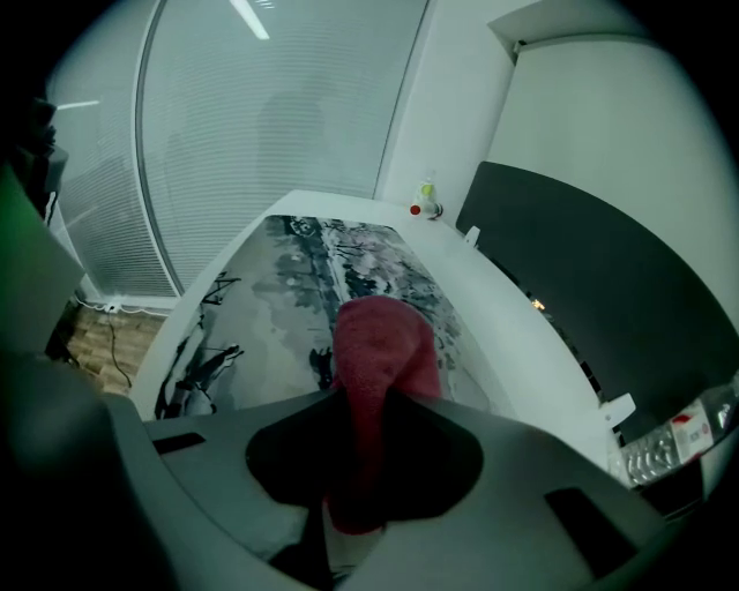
(1) please estimate depth for the cloth at (381,348)
Give it in mm.
Solution: approx. 110 mm
(2) In this image, is the spot at pixel (266,217) over 700 mm away from the camera? Answer yes or no.
Solution: no
(3) Can you estimate how far the cloth at (381,348) is from the spot at pixel (318,297)? Give it in mm.
Solution: approx. 105 mm
(4) The spot at pixel (253,319) from the spot at pixel (331,247), distance? Give it in mm.
Solution: approx. 173 mm
(5) am i right that the spot at pixel (318,297) is further from camera than the spot at pixel (331,247)
Answer yes or no.
Solution: no
(6) Find the depth of the spot at pixel (253,319). Give it in mm.
Solution: approx. 147 mm
